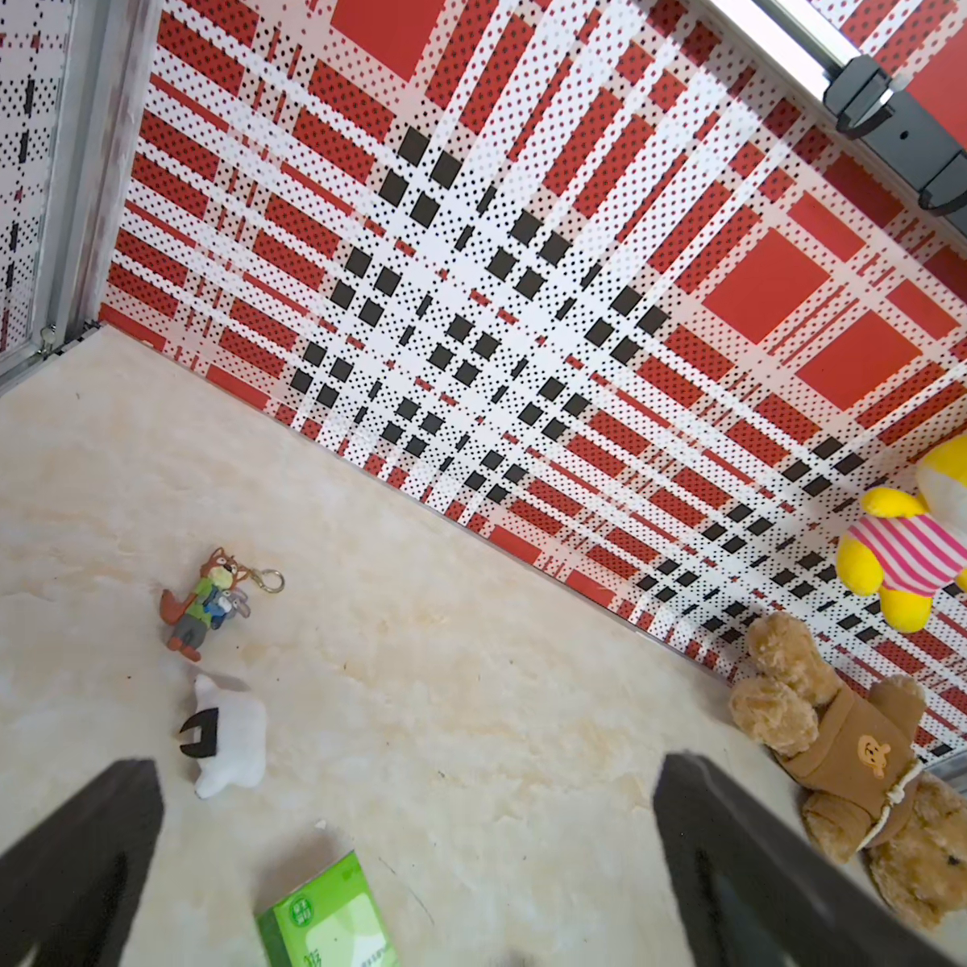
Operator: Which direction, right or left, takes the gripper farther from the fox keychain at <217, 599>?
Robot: Right.
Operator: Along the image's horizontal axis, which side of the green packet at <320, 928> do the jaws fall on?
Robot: Right.
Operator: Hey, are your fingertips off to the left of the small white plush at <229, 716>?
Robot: No.
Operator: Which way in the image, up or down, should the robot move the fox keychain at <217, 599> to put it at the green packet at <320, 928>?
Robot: Down.
